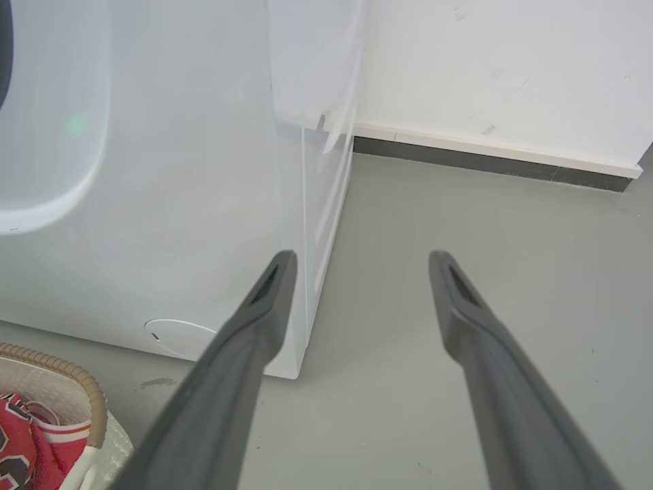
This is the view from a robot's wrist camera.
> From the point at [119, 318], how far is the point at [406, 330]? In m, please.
My estimate is 0.375 m.
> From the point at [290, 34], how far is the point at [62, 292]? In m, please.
My estimate is 0.357 m.
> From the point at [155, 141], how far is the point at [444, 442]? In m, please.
My estimate is 0.438 m.
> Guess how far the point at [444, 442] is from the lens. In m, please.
It's 0.401 m away.
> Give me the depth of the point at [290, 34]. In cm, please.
It's about 17.5 cm away.
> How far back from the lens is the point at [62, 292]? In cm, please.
Maybe 36.7 cm.
